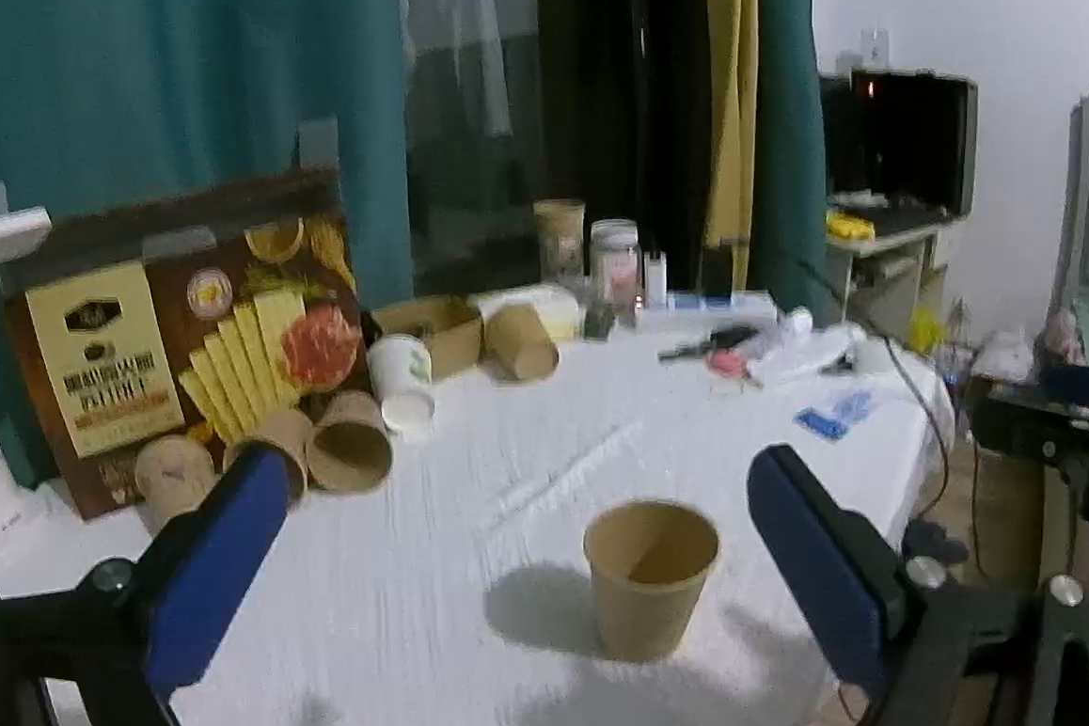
Would the white cup at (399, 359) need a longer hook than the brown paper cup at (650, 555) to pull it in to the camera?
Yes.

If the image were flipped so that up becomes down, which side of the brown paper cup at (650, 555) would the white cup at (399, 359) be on, left or right?
Left.

Measuring each object's horizontal distance from the right edge of the image, which is closer, the brown paper cup at (650, 555) or the white cup at (399, 359)?
The brown paper cup.

